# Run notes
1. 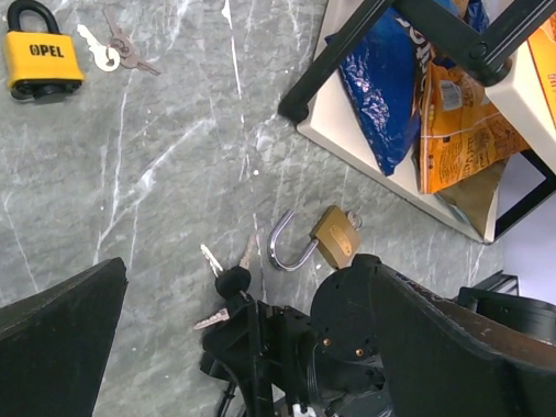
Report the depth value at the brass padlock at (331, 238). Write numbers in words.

fifty-one centimetres

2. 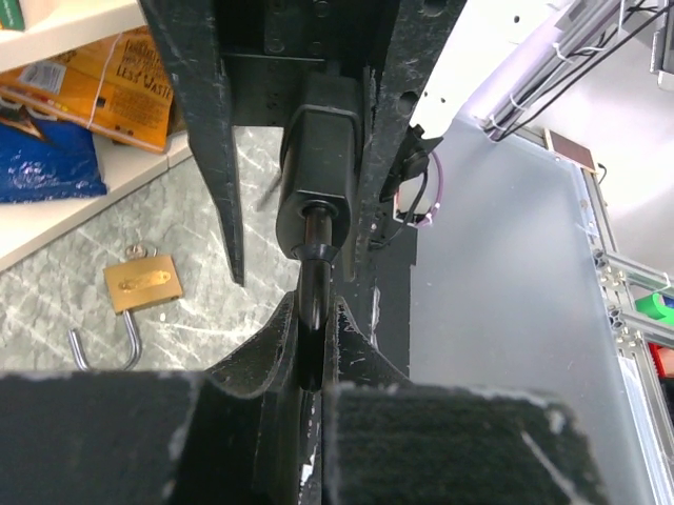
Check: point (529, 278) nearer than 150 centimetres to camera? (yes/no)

yes

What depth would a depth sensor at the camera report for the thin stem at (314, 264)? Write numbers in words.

twelve centimetres

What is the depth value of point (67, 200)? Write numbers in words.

forty-two centimetres

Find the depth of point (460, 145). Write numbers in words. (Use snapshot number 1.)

fifty-nine centimetres

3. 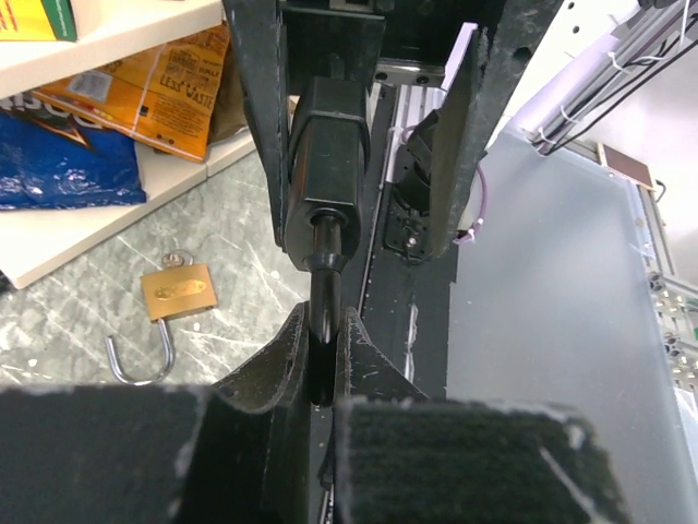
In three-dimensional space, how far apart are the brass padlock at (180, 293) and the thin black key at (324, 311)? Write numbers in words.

thirty-six centimetres

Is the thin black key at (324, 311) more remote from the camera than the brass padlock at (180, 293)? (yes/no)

no

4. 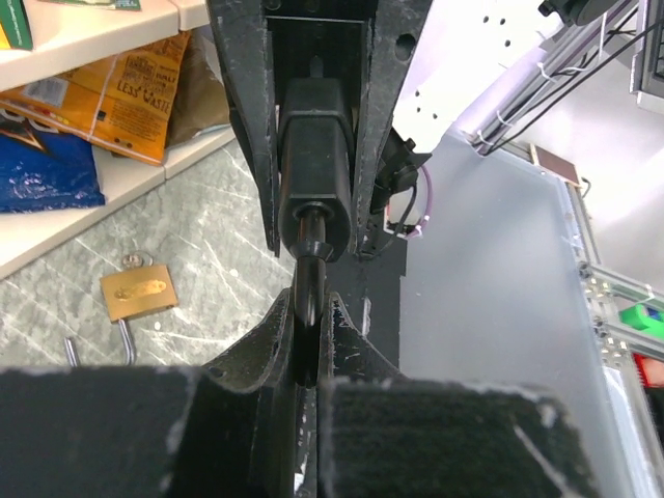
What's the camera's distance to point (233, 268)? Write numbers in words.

fifty centimetres

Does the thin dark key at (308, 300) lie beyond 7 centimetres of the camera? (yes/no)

yes

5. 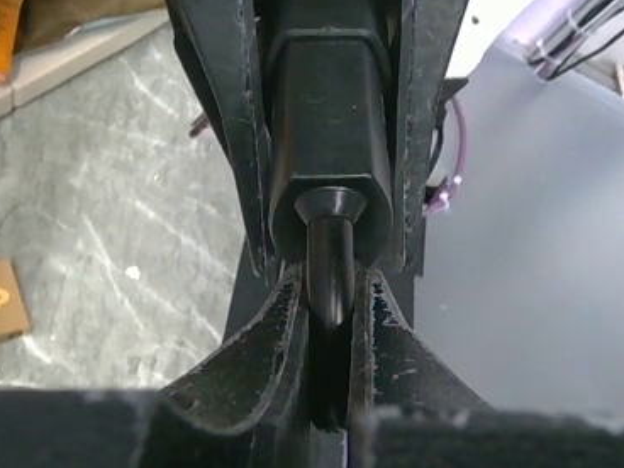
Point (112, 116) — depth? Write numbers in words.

fifty-three centimetres

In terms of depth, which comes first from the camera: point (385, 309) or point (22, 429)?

point (22, 429)

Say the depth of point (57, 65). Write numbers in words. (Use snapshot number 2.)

forty-two centimetres

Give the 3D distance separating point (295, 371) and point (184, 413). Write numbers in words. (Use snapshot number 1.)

fourteen centimetres

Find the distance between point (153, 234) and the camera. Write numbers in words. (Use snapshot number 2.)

forty-seven centimetres

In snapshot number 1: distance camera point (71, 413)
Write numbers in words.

eleven centimetres

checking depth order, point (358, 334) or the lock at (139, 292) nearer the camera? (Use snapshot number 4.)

point (358, 334)

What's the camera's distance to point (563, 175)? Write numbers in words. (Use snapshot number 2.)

eighty-seven centimetres

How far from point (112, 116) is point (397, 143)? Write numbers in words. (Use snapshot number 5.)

forty-three centimetres

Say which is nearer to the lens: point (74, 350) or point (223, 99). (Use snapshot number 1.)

point (74, 350)

